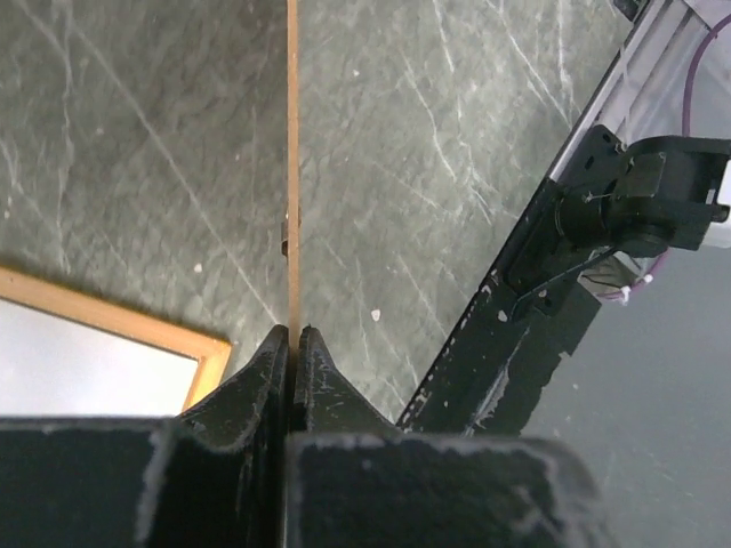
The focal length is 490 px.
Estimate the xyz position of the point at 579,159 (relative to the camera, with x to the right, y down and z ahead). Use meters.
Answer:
(0.217, -0.117, 0.523)

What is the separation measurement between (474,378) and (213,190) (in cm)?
29.6

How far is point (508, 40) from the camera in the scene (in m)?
0.505

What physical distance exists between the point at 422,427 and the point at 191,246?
0.863 ft

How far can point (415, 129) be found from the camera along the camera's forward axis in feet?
1.526

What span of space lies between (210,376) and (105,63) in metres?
0.261

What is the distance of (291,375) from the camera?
4.15 inches

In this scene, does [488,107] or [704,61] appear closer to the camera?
[488,107]

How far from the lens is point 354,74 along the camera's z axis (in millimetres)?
445

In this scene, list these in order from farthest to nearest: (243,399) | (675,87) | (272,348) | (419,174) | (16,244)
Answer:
(675,87), (419,174), (16,244), (272,348), (243,399)

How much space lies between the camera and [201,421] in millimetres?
76

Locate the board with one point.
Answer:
[292, 171]

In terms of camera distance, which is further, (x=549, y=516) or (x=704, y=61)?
(x=704, y=61)

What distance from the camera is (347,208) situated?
0.439 metres

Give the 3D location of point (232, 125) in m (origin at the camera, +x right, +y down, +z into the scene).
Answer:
(-0.112, -0.125, 0.405)

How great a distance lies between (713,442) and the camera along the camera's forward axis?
590 millimetres

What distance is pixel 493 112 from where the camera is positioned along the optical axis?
1.629 feet

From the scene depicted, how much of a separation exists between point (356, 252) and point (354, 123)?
0.380ft
